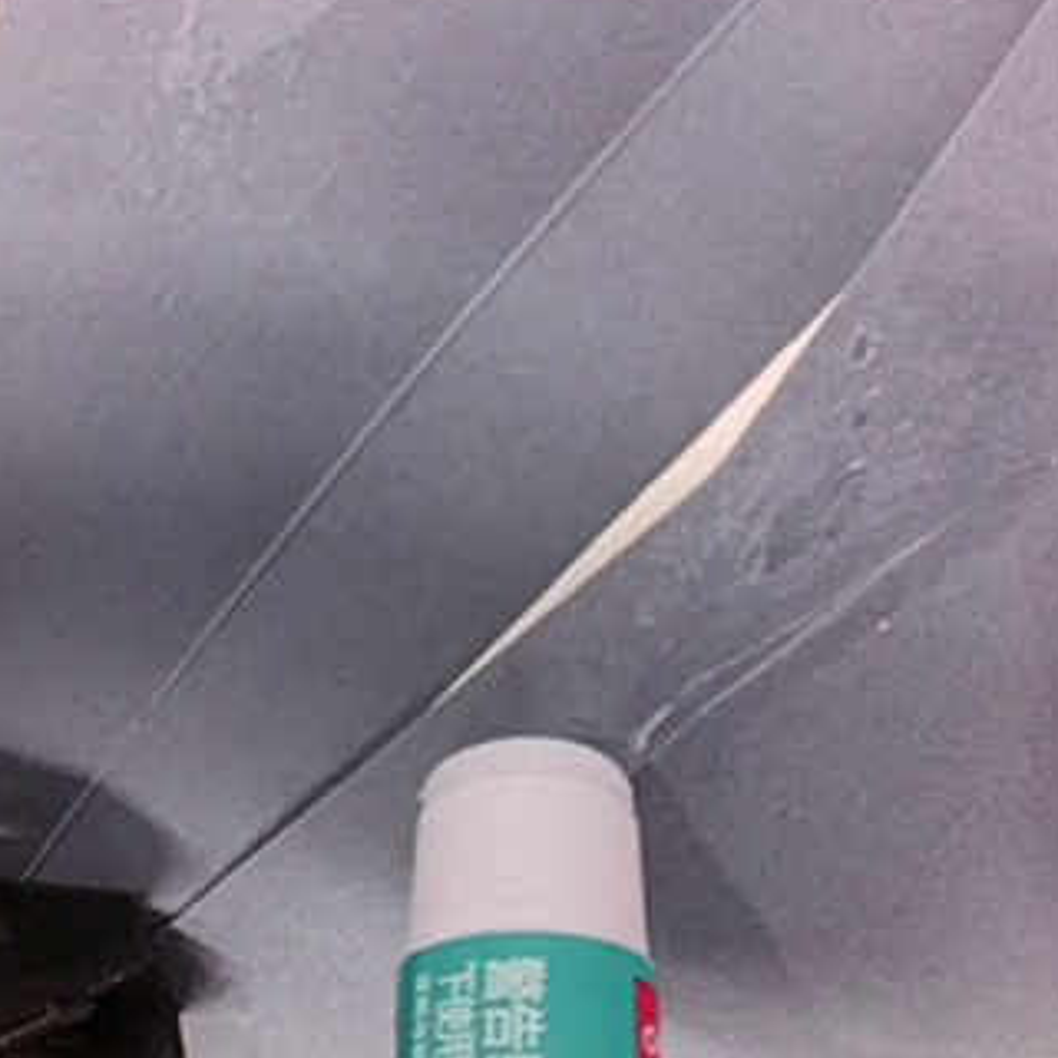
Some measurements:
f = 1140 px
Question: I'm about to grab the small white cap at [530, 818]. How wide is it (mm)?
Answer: 20 mm

